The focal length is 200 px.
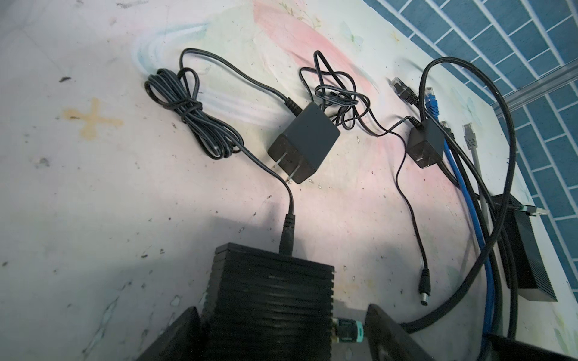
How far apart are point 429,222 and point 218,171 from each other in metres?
0.246

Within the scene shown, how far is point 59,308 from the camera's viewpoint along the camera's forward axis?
3.29 inches

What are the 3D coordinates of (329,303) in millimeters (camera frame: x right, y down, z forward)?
(25, 50, 102)

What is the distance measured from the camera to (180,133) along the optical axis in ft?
0.425

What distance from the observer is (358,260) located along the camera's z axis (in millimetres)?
169

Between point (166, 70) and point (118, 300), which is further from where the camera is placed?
point (166, 70)

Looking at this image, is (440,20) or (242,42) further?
(440,20)

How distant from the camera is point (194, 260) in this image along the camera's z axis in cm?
11.2

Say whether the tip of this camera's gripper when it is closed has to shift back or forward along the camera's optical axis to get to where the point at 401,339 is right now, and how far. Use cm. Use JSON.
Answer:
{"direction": "back", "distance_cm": 2.6}

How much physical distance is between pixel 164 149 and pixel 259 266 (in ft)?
0.288

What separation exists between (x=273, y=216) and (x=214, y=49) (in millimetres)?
135

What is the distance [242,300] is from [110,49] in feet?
0.521

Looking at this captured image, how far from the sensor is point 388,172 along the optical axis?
0.229 metres

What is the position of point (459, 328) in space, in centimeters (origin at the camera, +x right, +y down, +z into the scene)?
(18.5, 12.6, 20.8)

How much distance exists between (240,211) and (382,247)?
138 mm

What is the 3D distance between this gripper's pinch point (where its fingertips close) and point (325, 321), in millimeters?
23

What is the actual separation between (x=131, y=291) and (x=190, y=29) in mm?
175

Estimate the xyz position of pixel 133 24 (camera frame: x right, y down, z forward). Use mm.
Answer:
(-99, -109, 136)

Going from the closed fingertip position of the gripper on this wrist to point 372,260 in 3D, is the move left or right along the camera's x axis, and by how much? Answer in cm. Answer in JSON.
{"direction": "right", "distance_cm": 8.1}

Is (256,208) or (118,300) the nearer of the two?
(118,300)

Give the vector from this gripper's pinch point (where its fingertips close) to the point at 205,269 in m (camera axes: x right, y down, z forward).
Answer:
(-0.042, -0.014, 0.019)

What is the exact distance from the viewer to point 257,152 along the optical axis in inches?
6.01

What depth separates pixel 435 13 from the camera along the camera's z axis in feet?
1.303

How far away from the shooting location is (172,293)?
0.338 feet

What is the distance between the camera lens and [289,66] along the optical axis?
201mm

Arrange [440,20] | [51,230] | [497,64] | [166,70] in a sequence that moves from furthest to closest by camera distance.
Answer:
[497,64], [440,20], [166,70], [51,230]

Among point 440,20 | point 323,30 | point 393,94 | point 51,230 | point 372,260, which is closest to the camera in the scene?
point 51,230
